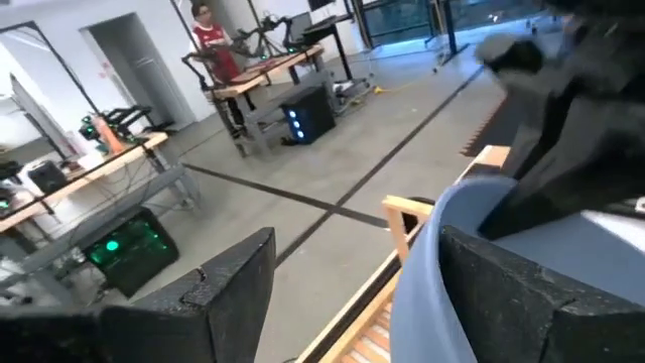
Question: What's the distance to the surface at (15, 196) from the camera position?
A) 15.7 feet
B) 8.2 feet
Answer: B)

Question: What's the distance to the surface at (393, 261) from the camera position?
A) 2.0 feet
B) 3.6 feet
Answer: A)

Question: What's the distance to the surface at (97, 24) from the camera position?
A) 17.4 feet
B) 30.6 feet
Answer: A)

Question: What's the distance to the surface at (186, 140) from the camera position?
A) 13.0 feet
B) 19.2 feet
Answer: B)

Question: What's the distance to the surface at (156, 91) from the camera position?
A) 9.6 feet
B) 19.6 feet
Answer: B)

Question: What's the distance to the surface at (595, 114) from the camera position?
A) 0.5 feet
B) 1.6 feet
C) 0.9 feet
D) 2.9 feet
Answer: A)

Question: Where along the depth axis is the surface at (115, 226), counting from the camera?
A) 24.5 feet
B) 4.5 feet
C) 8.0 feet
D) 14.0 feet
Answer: C)

